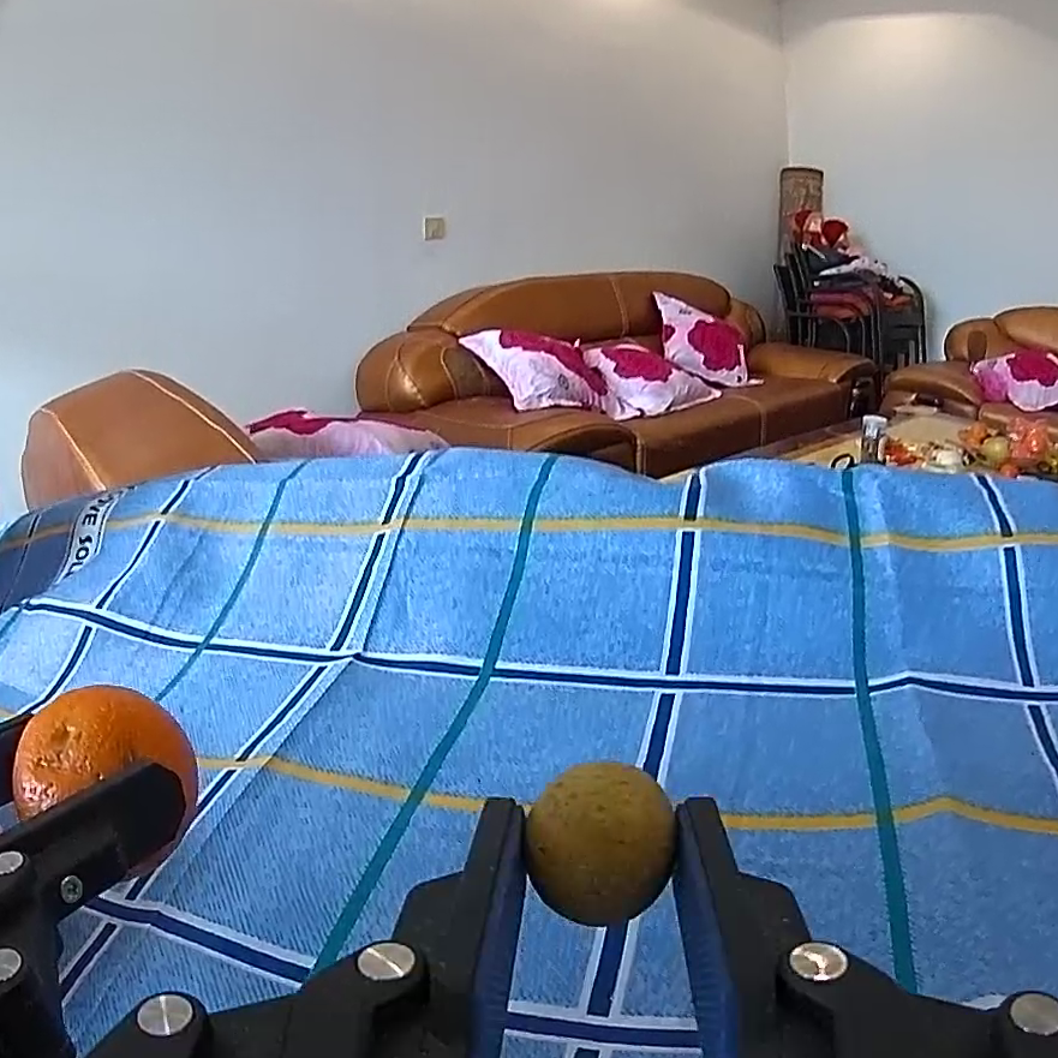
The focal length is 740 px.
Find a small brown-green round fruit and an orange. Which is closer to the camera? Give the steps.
Small brown-green round fruit: at (599, 840), depth ≈ 10.8 cm
Orange: at (93, 731), depth ≈ 12.9 cm
Compare the depths: 10.8 < 12.9
Closer to the camera: small brown-green round fruit
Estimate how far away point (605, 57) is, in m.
2.613
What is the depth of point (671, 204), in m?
3.162
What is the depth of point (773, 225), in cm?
373.4
